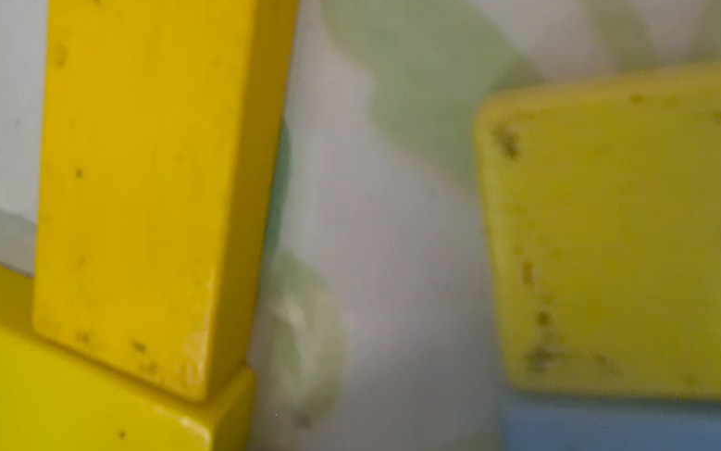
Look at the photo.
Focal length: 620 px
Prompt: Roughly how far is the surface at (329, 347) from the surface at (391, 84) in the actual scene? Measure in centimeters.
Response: Around 3.7 cm.

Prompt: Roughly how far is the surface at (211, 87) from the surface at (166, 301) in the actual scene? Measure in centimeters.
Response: Around 2.7 cm.

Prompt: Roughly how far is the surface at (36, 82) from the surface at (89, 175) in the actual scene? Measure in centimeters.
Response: Around 2.8 cm.

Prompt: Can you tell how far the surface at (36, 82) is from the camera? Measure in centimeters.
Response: Approximately 9.4 cm.

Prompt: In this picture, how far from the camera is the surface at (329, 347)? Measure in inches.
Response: I'd estimate 3.7 in.

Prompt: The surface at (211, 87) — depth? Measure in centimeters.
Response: 7.1 cm from the camera.

